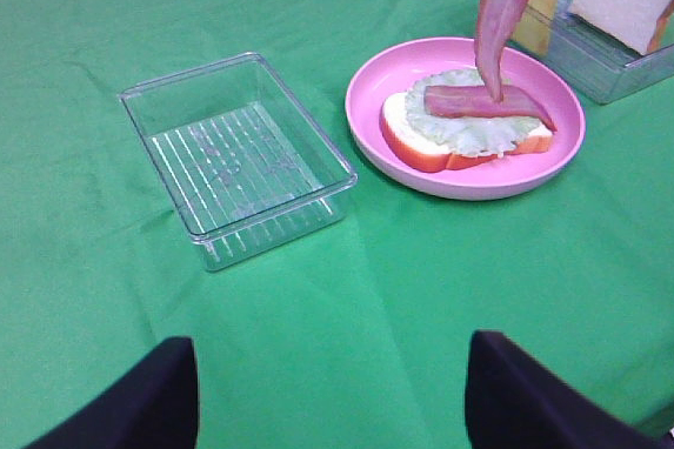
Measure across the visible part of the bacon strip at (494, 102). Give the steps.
Physical span ≈ 11.1 cm
Opposite edges: (423, 94), (545, 109)
Span in pixels = sqrt((545 - 423)^2 + (109 - 94)^2) = 123 px
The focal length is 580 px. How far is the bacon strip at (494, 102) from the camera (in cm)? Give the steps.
Depth = focal length * physical span / span in pixels = 580 * 11.1 / 123 = 52.3 cm
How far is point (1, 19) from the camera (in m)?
0.667
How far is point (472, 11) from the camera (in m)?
0.687
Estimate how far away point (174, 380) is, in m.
0.102
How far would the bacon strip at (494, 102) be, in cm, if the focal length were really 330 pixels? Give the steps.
Depth = focal length * physical span / span in pixels = 330 * 11.1 / 123 = 29.8 cm
